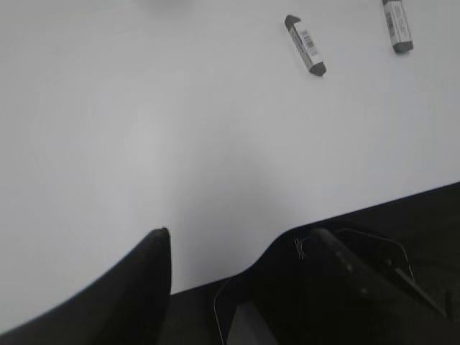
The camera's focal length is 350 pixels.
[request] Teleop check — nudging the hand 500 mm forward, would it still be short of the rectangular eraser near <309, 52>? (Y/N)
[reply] N
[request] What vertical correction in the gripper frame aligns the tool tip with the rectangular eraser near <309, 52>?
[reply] It's 51 mm up in the gripper's frame.
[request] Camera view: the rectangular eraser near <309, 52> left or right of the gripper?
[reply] Hmm, right.
